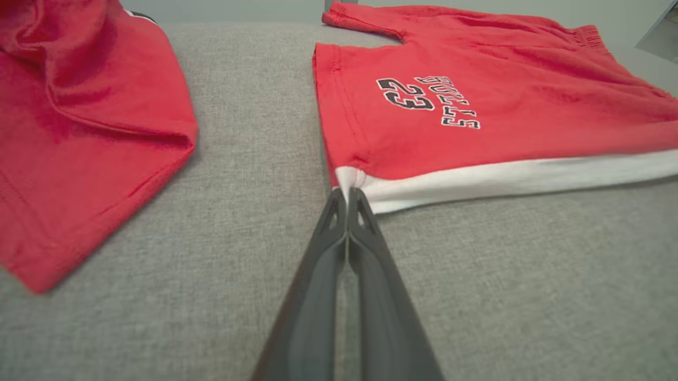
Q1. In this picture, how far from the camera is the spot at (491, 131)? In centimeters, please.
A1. It's about 15 centimeters away.

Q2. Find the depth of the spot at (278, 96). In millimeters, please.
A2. 166 millimeters.

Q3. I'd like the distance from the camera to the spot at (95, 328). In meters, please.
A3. Depth: 0.08 meters.

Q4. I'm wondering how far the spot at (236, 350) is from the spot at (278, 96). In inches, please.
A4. Best guess: 5 inches.

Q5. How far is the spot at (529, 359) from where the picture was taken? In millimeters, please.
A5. Around 89 millimeters.

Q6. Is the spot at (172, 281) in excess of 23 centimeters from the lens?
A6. no

